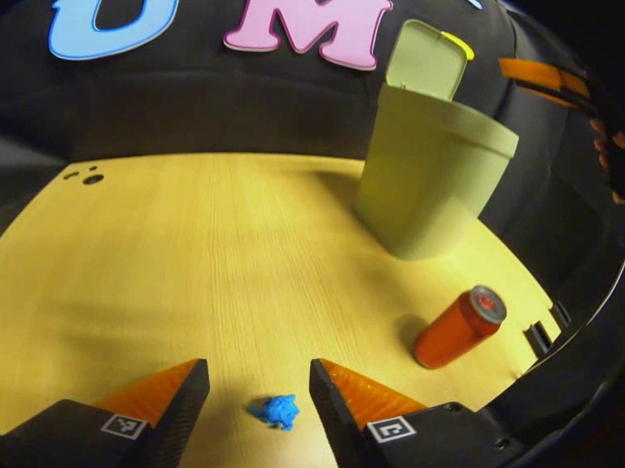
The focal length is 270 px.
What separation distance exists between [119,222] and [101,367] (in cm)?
26.0

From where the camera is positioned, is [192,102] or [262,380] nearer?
[262,380]

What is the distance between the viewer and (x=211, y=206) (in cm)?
40.3

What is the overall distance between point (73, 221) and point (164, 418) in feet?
1.389

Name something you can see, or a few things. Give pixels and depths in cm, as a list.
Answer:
- wooden bench (194, 274): 28.3 cm
- red pop can (459, 327): 20.4 cm
- crumpled blue paper (276, 411): 15.4 cm

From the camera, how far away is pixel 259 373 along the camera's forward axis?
206 mm

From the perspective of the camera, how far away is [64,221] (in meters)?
0.290

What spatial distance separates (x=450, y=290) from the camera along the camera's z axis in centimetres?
36.3

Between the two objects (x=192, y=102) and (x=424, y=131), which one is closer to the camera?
(x=424, y=131)

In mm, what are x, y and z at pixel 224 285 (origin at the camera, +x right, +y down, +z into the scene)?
(-100, 68, 280)

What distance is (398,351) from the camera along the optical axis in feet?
0.850

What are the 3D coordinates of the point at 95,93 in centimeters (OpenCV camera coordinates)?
(-43.0, -36.2, 32.8)

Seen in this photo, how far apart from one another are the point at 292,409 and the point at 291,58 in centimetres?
63.9

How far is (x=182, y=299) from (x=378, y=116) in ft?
1.402

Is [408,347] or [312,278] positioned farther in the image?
[312,278]

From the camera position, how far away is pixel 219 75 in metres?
0.420

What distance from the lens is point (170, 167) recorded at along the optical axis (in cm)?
48.8

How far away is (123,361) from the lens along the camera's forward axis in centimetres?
16.9
